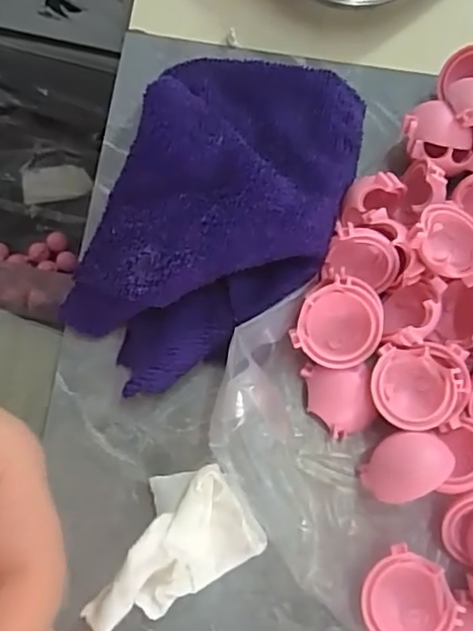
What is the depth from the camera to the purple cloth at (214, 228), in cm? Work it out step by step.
Edge pixels: (277, 62), (149, 395)
Real size parallel to the image plane: about 13.2 cm
Size in pixels = sqrt((277 - 149)^2 + (395 - 62)^2) = 357 px
Focal length: about 590 px
Depth = focal length * real size / size in pixels = 590 * 13.2 / 357 = 21.8 cm
